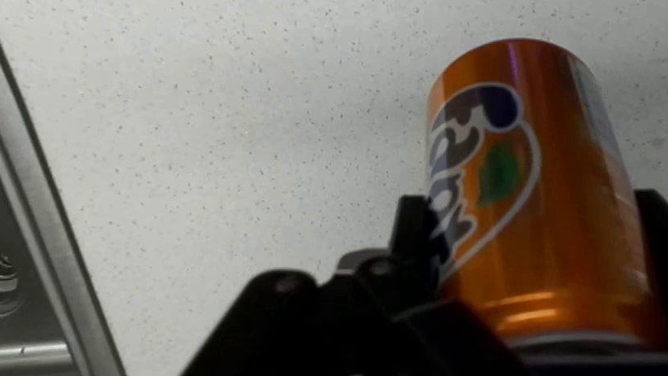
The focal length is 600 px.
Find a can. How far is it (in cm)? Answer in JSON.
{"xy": [537, 238], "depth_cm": 12.6}
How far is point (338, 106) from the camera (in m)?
0.49
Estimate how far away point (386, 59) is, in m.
0.48
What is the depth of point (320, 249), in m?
0.54
